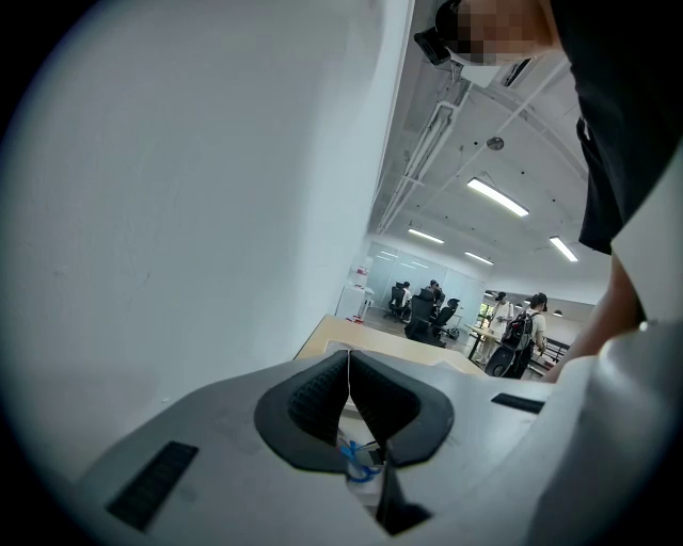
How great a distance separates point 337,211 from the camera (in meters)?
0.47

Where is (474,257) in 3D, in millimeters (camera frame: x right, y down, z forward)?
(3831, -455, 4027)

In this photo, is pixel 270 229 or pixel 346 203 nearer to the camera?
pixel 270 229

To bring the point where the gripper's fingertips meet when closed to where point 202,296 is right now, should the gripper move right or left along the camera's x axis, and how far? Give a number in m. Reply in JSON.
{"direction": "left", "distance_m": 0.115}

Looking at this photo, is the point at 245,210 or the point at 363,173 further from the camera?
the point at 363,173

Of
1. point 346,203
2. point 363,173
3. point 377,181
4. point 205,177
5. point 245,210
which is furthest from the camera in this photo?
point 377,181

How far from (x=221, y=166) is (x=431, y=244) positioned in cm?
489.8

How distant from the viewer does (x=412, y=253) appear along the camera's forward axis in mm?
4296

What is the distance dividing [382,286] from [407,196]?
250.1 cm

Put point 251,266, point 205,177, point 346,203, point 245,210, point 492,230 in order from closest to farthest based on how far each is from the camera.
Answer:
point 205,177 → point 245,210 → point 251,266 → point 346,203 → point 492,230

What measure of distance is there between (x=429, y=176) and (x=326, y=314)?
11.461ft

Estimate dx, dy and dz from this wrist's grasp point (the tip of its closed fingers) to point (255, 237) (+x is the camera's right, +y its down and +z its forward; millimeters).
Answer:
(-96, -89, 36)

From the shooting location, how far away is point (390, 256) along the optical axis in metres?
4.39

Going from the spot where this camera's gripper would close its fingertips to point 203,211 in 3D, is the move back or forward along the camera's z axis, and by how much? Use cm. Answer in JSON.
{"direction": "back", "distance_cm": 3.0}

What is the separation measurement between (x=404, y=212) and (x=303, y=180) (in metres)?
4.72

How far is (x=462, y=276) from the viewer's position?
13.491ft

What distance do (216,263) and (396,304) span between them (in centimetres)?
458.2

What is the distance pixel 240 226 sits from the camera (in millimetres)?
121

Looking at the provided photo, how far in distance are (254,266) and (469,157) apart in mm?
3339

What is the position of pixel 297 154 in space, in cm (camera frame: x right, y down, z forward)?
(-5.5, -13.7, 15.8)

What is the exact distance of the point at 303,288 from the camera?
14.64 inches

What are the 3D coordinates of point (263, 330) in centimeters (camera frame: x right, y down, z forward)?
(-12.3, 8.6, 22.0)

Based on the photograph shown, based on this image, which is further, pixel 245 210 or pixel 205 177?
pixel 245 210

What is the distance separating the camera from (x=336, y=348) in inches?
17.29

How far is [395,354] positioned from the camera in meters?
0.70

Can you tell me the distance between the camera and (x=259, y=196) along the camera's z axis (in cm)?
13.0

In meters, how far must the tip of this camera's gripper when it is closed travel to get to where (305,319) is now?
0.41
